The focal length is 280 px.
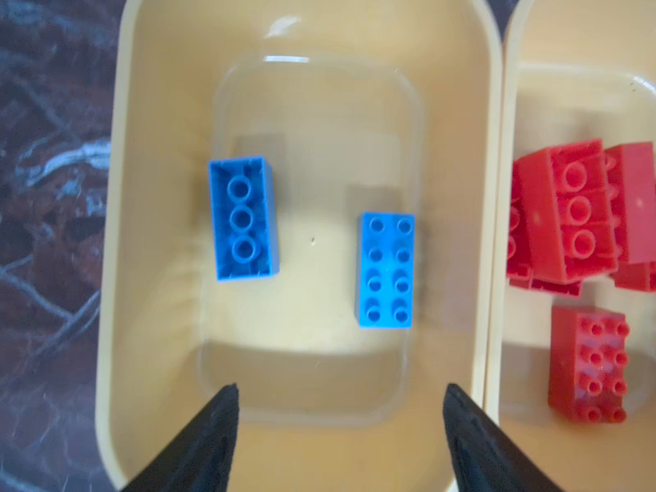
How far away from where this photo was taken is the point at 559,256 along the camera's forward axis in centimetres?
13.2

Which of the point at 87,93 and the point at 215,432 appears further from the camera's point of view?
the point at 87,93

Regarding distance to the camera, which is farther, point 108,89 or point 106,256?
point 108,89

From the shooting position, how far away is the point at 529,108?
6.98 inches

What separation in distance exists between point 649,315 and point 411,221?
0.584 feet

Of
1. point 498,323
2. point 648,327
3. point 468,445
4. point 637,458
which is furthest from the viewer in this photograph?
point 648,327

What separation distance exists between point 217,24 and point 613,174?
23.4cm

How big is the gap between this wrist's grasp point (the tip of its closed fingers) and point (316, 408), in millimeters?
100

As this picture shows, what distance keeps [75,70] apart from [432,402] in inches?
11.40

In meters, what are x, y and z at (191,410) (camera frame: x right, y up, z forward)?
(-0.078, -0.088, 0.163)

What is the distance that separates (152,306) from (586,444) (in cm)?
25.4

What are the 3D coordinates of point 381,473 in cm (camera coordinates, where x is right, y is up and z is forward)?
(2.8, -11.0, 14.2)

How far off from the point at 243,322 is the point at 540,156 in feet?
0.625

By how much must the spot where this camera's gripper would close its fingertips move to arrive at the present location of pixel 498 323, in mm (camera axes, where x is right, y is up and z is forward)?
(71, 19, 23)

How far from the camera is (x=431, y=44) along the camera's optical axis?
145mm

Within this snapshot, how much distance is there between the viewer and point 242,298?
0.182m

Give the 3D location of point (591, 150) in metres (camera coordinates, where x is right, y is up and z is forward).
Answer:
(0.134, 0.046, 0.134)

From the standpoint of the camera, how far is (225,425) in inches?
3.41

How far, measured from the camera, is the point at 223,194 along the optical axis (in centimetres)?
16.3

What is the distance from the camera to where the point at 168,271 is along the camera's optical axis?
0.152 metres

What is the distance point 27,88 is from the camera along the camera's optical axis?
186 mm

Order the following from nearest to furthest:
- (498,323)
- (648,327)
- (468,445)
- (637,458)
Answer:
(468,445) → (498,323) → (637,458) → (648,327)

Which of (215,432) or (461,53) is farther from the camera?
(461,53)

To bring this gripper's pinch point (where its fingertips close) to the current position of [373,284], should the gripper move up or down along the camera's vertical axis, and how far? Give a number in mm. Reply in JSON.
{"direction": "up", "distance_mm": 29}

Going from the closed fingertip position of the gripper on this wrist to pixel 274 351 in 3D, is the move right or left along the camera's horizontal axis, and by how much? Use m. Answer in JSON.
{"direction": "left", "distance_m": 0.038}

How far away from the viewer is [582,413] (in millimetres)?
159

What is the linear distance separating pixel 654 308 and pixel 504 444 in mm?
209
